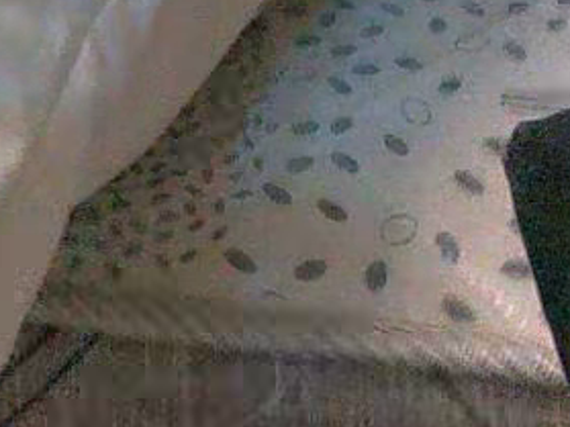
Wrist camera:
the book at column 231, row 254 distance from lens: Not in the image
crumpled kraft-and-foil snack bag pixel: No crumpled kraft-and-foil snack bag visible
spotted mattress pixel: column 423, row 144
